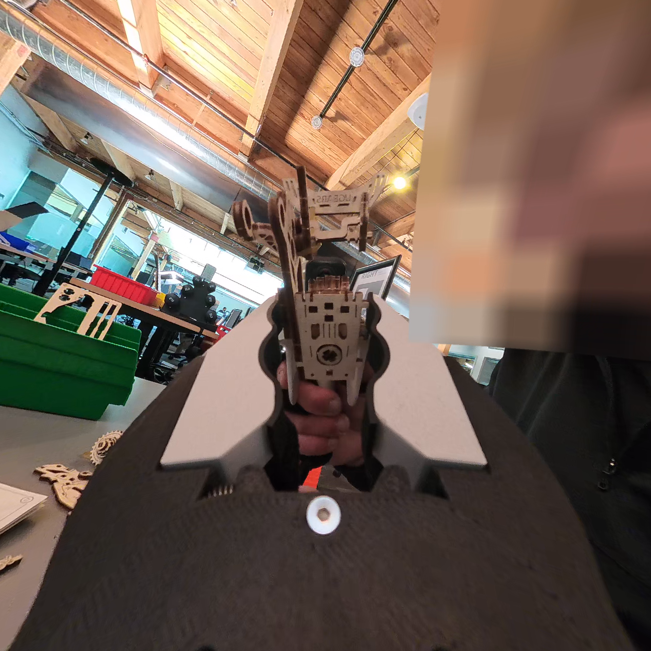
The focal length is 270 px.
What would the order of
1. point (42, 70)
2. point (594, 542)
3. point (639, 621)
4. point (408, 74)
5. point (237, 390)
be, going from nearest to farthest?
point (237, 390) < point (639, 621) < point (594, 542) < point (408, 74) < point (42, 70)

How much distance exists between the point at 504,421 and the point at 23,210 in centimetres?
394.8

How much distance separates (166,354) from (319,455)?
5103 millimetres

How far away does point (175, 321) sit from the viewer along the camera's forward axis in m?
1.532

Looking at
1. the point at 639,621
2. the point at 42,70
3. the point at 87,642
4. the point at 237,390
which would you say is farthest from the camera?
the point at 42,70

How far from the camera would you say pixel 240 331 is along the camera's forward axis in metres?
0.104

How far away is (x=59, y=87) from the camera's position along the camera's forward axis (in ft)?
10.669

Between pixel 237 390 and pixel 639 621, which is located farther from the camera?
pixel 639 621

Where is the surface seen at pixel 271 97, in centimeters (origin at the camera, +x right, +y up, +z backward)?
(-55.9, 237.2, -284.1)

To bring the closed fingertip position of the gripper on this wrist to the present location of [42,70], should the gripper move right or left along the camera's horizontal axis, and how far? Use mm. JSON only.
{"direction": "left", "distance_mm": 3327}

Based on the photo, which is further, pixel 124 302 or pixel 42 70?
pixel 42 70

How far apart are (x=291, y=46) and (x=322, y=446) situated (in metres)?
3.568

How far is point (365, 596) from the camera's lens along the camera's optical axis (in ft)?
0.133

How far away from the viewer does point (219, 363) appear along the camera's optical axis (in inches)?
3.50

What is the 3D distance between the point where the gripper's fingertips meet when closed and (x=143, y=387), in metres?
0.550

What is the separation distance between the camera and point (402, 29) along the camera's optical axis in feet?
6.917

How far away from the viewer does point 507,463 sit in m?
0.061

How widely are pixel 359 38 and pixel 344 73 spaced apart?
0.801 feet

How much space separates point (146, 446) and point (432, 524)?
2.51 inches

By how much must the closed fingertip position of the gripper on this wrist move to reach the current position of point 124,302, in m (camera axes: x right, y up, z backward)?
(-1.051, 0.104, -1.277)

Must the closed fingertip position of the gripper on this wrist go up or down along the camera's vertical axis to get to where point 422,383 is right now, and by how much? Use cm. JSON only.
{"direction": "down", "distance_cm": 3.3}

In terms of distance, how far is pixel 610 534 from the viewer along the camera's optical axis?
0.193 metres

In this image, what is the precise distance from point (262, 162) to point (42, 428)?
445.1cm

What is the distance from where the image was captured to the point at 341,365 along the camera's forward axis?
0.471ft

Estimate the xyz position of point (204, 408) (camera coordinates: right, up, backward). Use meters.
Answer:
(-0.033, -0.022, -0.074)

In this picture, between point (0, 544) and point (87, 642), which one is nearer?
point (87, 642)

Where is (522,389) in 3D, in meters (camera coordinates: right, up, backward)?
(0.222, -0.072, -0.308)
